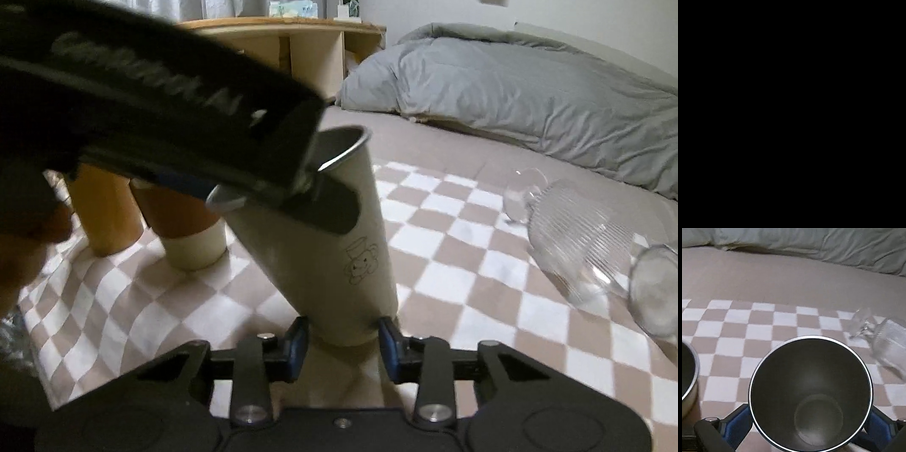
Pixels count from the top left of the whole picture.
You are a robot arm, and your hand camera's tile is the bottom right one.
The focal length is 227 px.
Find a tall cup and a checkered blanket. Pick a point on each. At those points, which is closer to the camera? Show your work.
Tall cup: at (810, 395), depth ≈ 16.9 cm
Checkered blanket: at (754, 322), depth ≈ 36.1 cm
Depths: 16.9 < 36.1
Closer to the camera: tall cup
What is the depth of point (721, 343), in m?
0.312
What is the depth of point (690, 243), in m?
0.743
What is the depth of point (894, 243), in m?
0.940
